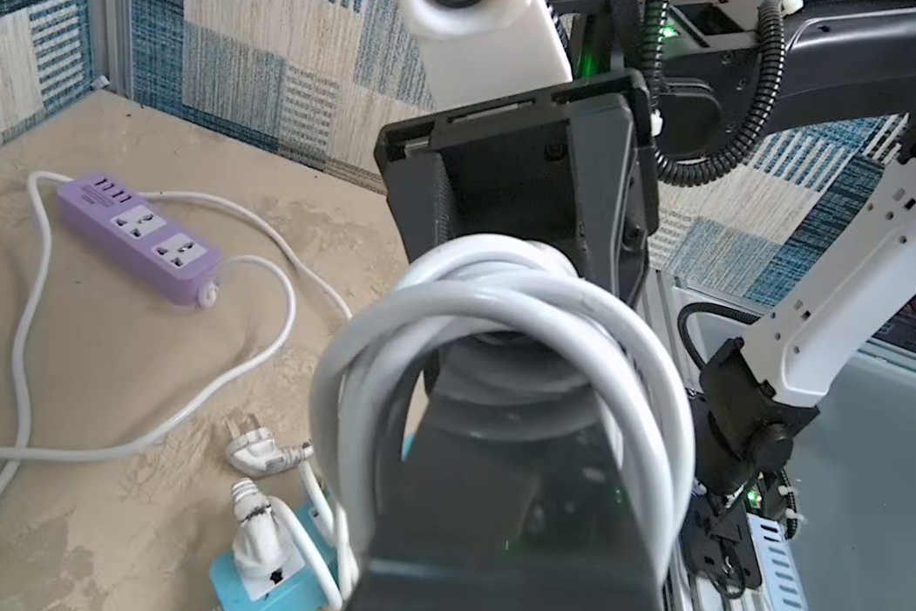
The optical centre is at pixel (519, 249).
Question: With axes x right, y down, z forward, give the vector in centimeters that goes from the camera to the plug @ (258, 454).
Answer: (-17.6, 14.8, 43.4)

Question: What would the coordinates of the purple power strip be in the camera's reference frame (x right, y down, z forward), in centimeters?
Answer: (-30.7, 0.2, 52.0)

